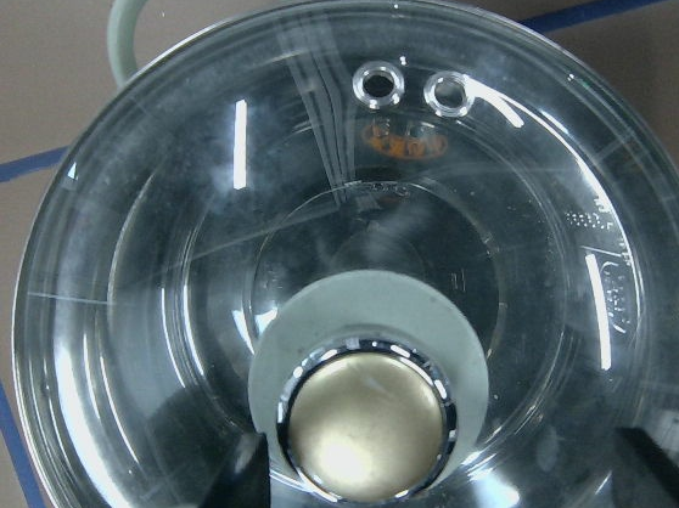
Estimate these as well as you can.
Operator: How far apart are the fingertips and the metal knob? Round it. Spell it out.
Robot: three centimetres
